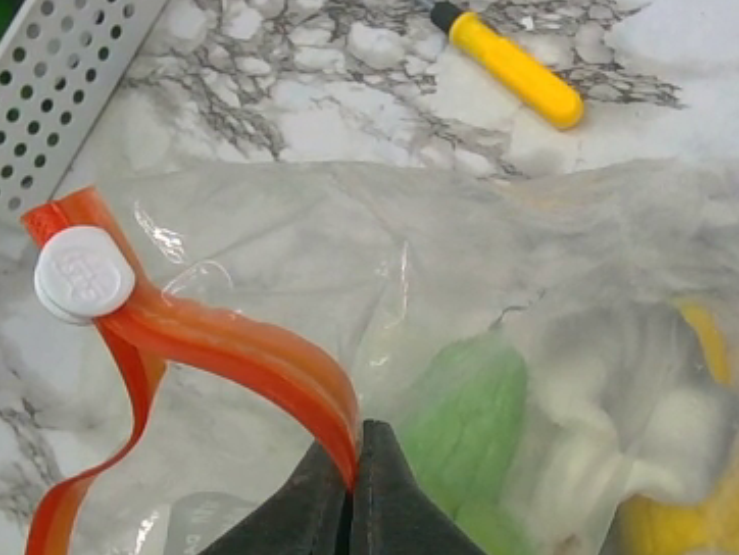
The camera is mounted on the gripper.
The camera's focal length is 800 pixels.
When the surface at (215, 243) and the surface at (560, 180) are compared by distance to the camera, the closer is the surface at (560, 180).
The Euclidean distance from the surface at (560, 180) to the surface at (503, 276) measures 5.3 centimeters.
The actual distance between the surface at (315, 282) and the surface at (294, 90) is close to 11.6 centimeters.
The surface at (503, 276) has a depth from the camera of 37.1 centimeters.
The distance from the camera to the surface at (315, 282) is 41.3 centimeters.
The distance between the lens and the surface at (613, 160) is 37.1 centimeters.
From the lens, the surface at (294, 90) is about 45.6 centimeters away.
